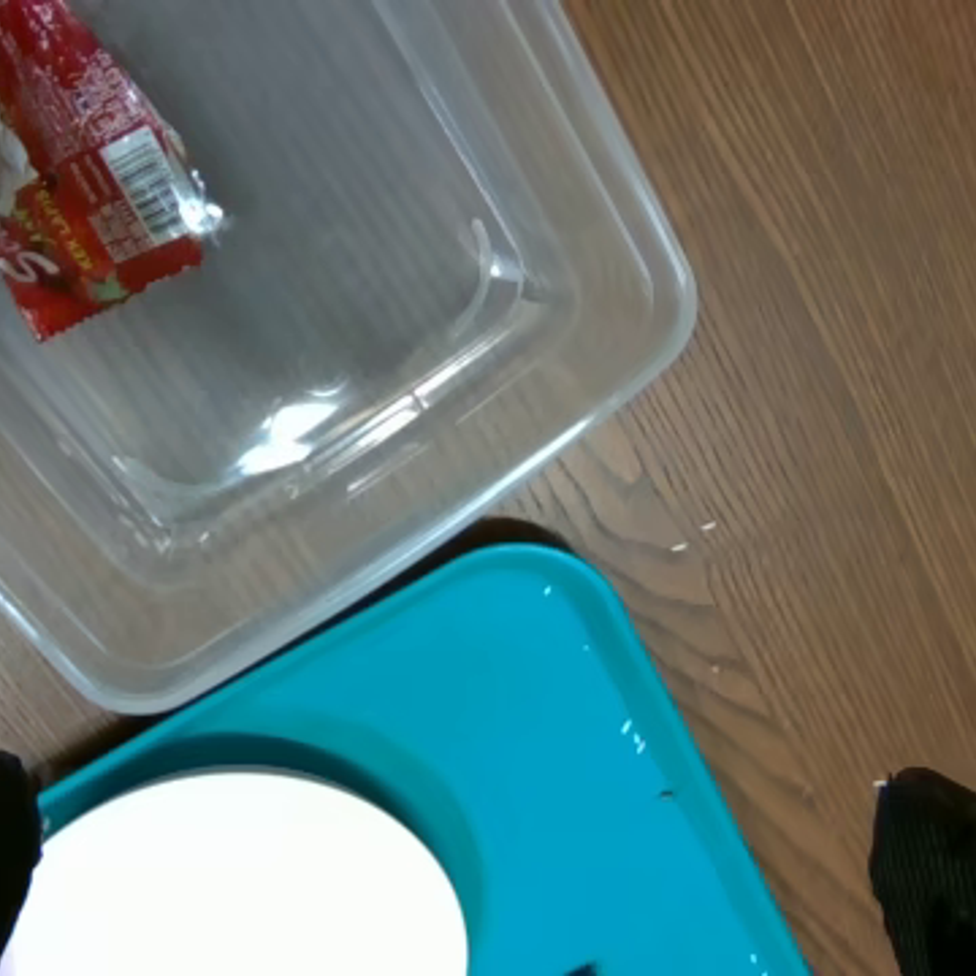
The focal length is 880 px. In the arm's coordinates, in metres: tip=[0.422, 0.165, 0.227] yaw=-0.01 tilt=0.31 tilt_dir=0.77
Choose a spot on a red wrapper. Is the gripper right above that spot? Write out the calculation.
Red wrapper: pixel (109, 220)
Where the gripper would land: (314, 432)
Offset right in the image ≈ -0.060 m
Offset up in the image ≈ 0.070 m
Image right, in the arm's axes = (cos(yaw), sin(yaw)) = (cos(-0.01), sin(-0.01)) = (1.000, -0.010)
Image up, in the arm's axes = (-sin(yaw), cos(yaw)) = (0.010, 1.000)
Move = offset right × image right + offset up × image up = -0.060 × (1.000, -0.010) + 0.070 × (0.010, 1.000) = (-0.059, 0.071) m
Goal = tip + move = (0.422, 0.165) + (-0.059, 0.071) = (0.363, 0.236) m
Length of the move = √((-0.059)² + 0.071²) = 0.092 m
Lined up (within 0.02 m)? 0.092 ≥ 0.02, so no
